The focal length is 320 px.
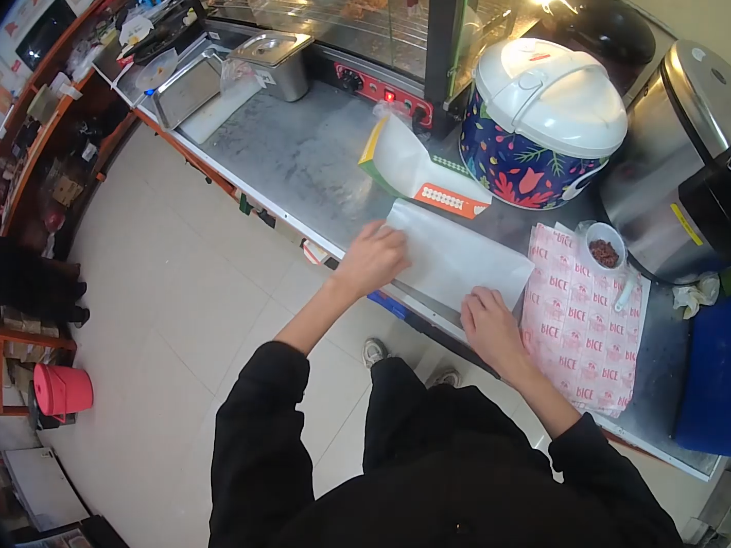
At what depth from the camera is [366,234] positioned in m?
0.446

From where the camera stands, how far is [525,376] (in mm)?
345

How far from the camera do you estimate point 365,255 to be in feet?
1.379

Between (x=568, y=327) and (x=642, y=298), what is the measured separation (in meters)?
0.206

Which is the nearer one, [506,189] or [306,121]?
[506,189]

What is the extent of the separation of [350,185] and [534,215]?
0.343 meters

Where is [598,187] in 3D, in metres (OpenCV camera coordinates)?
(0.423, -0.164, 0.452)

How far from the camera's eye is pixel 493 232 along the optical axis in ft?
1.694

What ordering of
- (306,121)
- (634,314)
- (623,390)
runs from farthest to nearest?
(306,121)
(634,314)
(623,390)

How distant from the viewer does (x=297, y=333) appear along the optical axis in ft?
1.273

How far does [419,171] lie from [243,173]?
13.82 inches

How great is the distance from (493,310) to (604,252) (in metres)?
0.253

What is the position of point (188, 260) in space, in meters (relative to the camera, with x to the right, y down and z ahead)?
(-1.131, -0.079, 1.782)

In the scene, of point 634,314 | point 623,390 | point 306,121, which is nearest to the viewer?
point 623,390

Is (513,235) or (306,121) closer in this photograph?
(513,235)

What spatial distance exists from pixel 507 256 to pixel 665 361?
0.415 m

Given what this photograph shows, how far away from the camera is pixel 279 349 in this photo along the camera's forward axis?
0.375 metres

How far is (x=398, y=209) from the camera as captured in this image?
51.4 centimetres

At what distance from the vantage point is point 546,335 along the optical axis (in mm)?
431

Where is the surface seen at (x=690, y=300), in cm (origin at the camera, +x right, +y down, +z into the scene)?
(64.7, 5.8, 38.3)

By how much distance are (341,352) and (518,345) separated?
0.978 m

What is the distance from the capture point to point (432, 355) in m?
1.319
